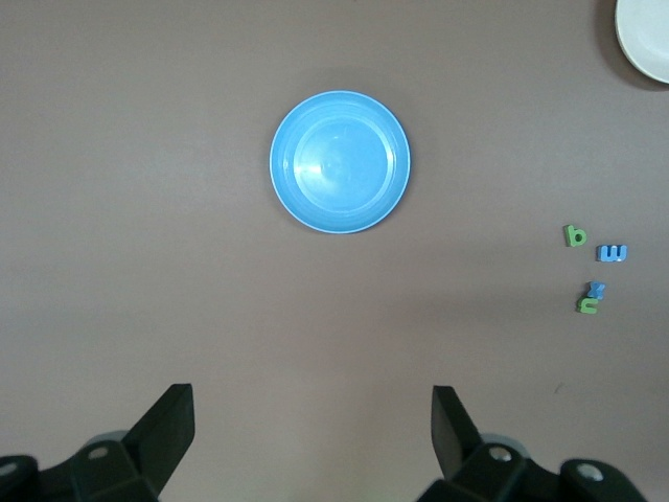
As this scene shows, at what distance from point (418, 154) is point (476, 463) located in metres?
0.534

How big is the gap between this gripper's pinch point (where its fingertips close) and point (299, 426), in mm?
535

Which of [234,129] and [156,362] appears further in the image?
[156,362]

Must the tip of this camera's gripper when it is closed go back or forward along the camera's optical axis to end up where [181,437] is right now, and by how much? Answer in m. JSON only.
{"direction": "back", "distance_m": 0.023}

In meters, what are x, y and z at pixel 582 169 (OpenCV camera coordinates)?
(0.356, -0.124, 0.584)

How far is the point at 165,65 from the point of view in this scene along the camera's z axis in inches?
23.18

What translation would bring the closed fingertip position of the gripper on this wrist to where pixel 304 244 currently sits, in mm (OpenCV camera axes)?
(-40, -79, 450)

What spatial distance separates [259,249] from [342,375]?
0.776 feet

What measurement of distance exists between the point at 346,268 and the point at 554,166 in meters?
0.338

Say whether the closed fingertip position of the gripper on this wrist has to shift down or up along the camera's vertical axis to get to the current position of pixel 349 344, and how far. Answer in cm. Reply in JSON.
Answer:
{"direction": "down", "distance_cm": 7.6}

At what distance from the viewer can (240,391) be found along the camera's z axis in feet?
2.129

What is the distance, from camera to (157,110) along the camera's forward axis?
1.959 ft

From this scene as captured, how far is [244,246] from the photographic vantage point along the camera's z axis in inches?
24.34

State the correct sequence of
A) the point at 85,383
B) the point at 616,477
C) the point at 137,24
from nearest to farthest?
the point at 616,477
the point at 137,24
the point at 85,383

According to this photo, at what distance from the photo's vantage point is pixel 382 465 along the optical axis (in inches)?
25.84

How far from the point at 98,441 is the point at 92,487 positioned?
0.071 feet

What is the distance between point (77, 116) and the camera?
603 millimetres

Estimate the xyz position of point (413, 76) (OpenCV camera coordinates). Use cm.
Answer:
(10.8, -25.5, 57.7)

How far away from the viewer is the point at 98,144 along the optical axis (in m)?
0.607

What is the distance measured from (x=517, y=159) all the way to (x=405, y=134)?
168 millimetres

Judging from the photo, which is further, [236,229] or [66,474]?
[236,229]

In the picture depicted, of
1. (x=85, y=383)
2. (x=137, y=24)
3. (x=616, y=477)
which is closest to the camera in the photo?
(x=616, y=477)

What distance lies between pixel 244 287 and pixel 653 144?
63.5cm

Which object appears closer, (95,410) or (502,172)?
(502,172)

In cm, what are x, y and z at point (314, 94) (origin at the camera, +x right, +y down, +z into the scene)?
(-3.4, -23.3, 58.7)

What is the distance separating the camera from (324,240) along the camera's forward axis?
2.008 feet

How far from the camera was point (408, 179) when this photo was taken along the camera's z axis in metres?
0.574
